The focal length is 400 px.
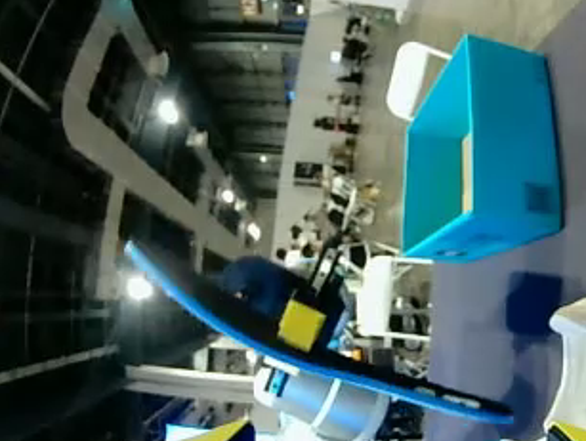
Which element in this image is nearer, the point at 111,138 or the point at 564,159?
the point at 564,159

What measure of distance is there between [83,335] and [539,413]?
6.677 metres

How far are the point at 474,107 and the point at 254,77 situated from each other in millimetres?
7803

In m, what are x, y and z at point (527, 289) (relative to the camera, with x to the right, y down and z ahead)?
(0.352, 0.099, 0.527)

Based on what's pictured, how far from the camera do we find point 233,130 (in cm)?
827.6

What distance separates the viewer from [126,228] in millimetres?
6719

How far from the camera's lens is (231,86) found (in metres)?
7.942

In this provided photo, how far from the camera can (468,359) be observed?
2.346ft

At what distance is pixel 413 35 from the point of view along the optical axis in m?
5.078

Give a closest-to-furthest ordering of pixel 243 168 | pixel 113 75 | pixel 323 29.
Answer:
pixel 113 75 → pixel 323 29 → pixel 243 168

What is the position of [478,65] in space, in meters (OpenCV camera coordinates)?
(0.250, -0.234, 0.510)

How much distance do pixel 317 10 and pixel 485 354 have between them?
23.766 ft

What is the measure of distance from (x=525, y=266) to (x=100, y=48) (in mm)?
6563

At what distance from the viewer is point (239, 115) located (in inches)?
322.72

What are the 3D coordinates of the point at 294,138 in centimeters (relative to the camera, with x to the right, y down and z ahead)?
(-0.9, -152.3, 743.1)

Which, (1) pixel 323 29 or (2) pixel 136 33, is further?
(1) pixel 323 29

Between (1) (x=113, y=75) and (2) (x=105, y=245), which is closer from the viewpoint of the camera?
(1) (x=113, y=75)

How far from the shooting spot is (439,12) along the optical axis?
3.870 meters

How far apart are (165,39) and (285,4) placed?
2250mm

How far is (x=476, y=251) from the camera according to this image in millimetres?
655

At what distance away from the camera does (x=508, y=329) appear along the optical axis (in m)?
0.571

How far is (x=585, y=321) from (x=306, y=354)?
23.1 cm

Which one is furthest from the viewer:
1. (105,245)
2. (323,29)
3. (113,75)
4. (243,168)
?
(243,168)
